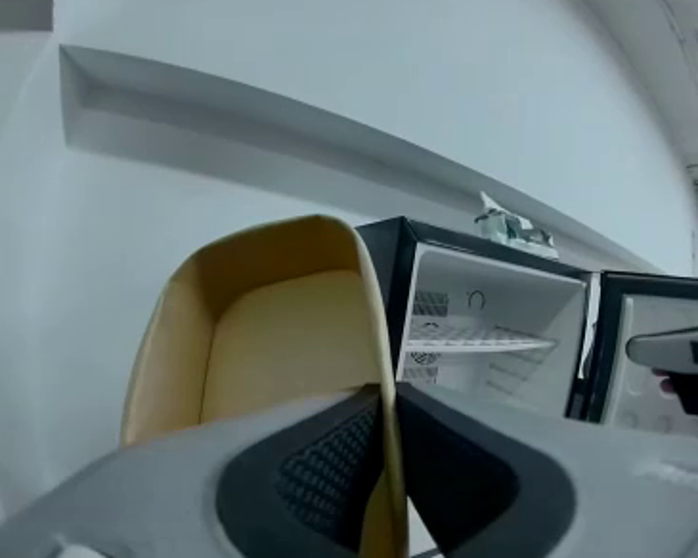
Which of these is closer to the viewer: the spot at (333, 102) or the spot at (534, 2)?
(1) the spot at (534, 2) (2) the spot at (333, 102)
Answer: 2
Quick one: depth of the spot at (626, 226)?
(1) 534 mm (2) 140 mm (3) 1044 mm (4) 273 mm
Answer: 3
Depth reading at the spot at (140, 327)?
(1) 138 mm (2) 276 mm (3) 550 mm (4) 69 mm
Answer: 3
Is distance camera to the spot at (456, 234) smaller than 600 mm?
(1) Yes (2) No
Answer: 1
